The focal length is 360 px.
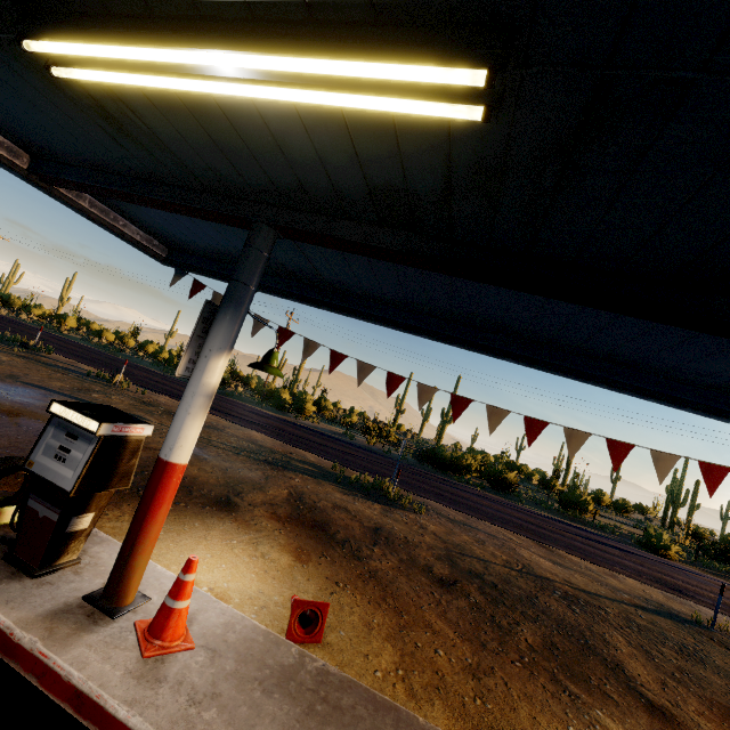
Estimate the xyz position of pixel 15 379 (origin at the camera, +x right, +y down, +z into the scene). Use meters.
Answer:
(-10.47, 0.43, 10.93)

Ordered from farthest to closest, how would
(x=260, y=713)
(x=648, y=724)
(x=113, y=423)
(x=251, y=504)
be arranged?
(x=251, y=504) → (x=648, y=724) → (x=113, y=423) → (x=260, y=713)

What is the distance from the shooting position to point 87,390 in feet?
41.3

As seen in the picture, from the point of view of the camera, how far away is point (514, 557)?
9406mm

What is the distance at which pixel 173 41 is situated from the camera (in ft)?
6.50

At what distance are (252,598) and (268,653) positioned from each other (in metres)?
1.13

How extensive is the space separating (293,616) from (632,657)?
6075 mm

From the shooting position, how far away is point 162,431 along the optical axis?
1038 centimetres

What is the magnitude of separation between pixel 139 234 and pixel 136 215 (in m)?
0.83

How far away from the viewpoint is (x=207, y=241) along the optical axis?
573cm

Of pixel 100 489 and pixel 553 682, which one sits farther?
pixel 553 682

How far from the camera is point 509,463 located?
48.6 m

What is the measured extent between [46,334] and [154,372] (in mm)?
9165

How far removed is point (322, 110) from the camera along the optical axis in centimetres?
226

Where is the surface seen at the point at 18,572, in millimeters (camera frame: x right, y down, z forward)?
(-3186, 1905, 3359)

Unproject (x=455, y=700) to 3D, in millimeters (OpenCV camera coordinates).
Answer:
(975, 3611, 3924)

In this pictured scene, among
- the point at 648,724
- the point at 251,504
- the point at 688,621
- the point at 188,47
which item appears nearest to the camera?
the point at 188,47

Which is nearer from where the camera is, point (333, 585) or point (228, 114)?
point (228, 114)

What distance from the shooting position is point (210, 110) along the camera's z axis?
8.60ft

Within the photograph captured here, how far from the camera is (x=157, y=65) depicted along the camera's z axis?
2.20 meters

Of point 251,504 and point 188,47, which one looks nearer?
point 188,47

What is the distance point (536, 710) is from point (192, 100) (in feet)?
22.5

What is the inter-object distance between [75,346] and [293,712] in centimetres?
3082
